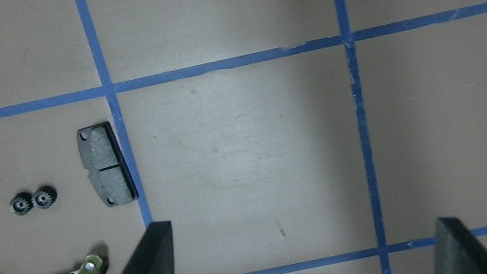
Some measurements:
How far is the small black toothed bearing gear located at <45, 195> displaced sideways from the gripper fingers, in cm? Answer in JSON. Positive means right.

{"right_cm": -24.4}

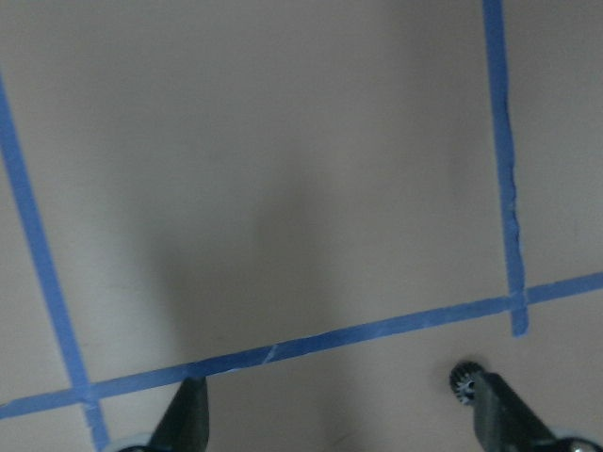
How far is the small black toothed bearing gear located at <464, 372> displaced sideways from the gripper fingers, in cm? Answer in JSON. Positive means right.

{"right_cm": 7.7}

